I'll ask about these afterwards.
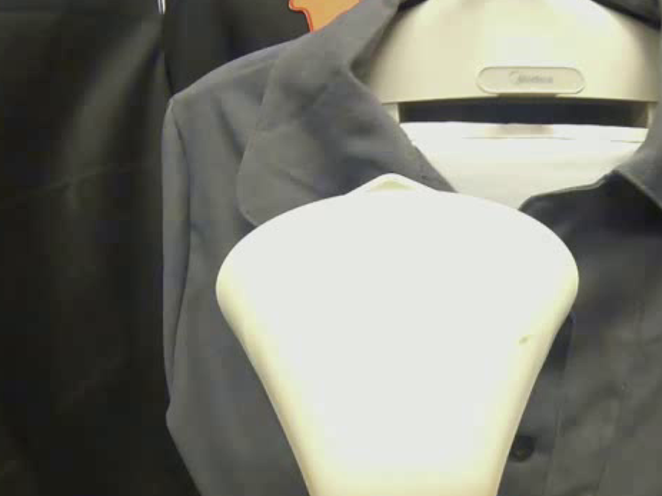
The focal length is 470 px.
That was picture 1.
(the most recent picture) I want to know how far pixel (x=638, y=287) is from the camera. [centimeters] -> 19.0
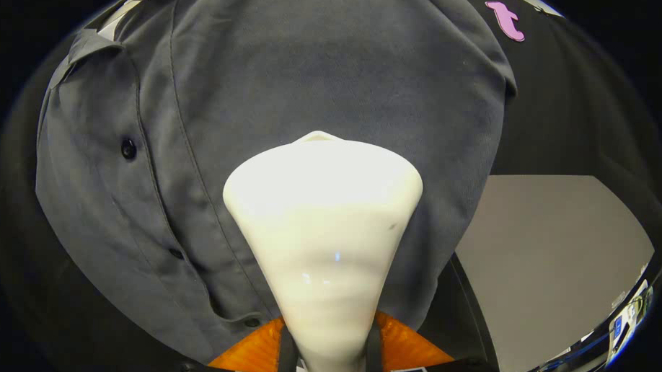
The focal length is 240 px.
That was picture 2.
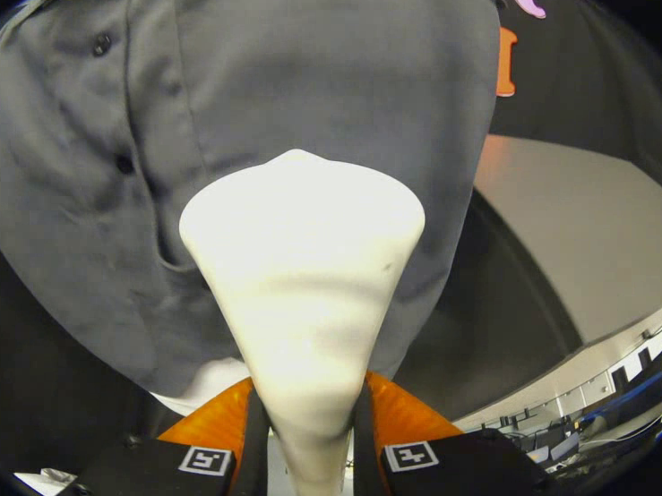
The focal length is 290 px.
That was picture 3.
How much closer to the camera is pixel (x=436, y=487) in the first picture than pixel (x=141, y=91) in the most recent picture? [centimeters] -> 3.4
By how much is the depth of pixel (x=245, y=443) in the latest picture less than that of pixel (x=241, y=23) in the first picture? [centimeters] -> 76.8
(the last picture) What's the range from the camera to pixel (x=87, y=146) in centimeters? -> 13.7
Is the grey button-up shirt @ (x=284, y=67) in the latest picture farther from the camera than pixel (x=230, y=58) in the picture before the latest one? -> Yes.
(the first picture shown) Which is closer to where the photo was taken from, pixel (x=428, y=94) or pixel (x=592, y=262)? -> pixel (x=592, y=262)
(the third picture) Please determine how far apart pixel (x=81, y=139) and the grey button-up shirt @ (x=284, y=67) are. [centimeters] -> 14.8
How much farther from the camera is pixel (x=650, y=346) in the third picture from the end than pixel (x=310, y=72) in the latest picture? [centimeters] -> 5.5
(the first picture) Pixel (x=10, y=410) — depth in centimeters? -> 58.5
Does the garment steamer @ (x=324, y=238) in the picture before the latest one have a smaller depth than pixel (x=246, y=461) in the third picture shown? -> No.
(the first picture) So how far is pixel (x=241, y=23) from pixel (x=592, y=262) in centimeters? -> 89.8
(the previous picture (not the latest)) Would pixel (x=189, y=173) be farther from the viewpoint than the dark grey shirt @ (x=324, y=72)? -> Yes.
